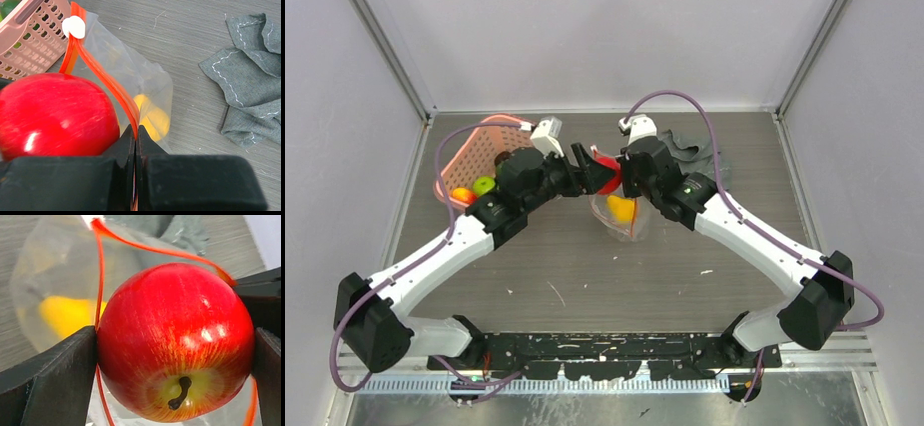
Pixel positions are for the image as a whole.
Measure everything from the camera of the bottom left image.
- Estimate the distance from the camera to the glossy red toy apple at pixel (175, 342). A rough figure will do.
- 11 centimeters.
- From where the camera stands, is point (50, 404) or point (241, 306) closer?
- Point (50, 404).
- What's the camera's distance to point (191, 376)? A rough figure will do.
- 12 centimeters.
